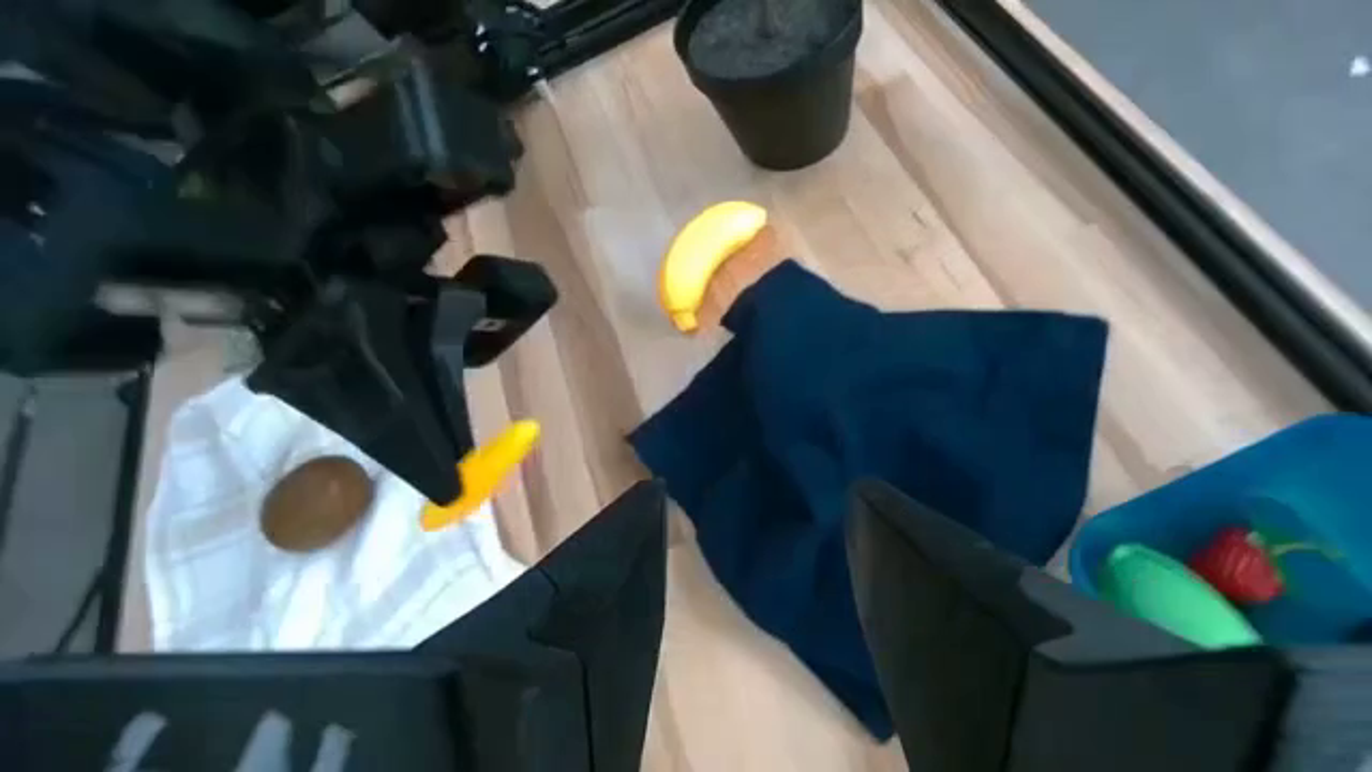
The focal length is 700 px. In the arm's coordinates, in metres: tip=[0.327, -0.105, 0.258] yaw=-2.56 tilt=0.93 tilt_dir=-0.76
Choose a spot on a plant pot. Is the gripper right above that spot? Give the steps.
Plant pot: at (774, 78)
Where the gripper would land: (882, 702)
Error right in the picture: about -0.012 m
Error up in the picture: about 0.324 m
Picture right, in the arm's axes = (cos(yaw), sin(yaw)) = (cos(-2.56), sin(-2.56)) = (-0.836, -0.549)
Picture up, in the arm's axes = (-sin(yaw), cos(yaw)) = (0.549, -0.836)
Move = error right * picture right + error up * picture up = -0.012 * (-0.836, -0.549) + 0.324 * (0.549, -0.836) = (0.188, -0.264) m
Target = tip + move = (0.327, -0.105) + (0.188, -0.264) = (0.515, -0.369) m
Length of the move = sqrt(0.188^2 + (-0.264)^2) = 0.324 m
Lined up (within 0.02 m)? 0.324 >= 0.02, so no
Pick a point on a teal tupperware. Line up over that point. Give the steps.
Teal tupperware: at (1265, 498)
Where the gripper would land: (882, 702)
Error right in the picture: about 0.183 m
Error up in the picture: about 0.078 m
Picture right, in the arm's axes = (cos(yaw), sin(yaw)) = (cos(-2.56), sin(-2.56)) = (-0.836, -0.549)
Picture up, in the arm's axes = (-sin(yaw), cos(yaw)) = (0.549, -0.836)
Move = error right * picture right + error up * picture up = 0.183 * (-0.836, -0.549) + 0.078 * (0.549, -0.836) = (-0.110, -0.166) m
Target = tip + move = (0.327, -0.105) + (-0.110, -0.166) = (0.217, -0.271) m
Length of the move = sqrt((-0.110)^2 + (-0.166)^2) = 0.199 m
Already lined up (within 0.02 m)? 0.199 >= 0.02, so no
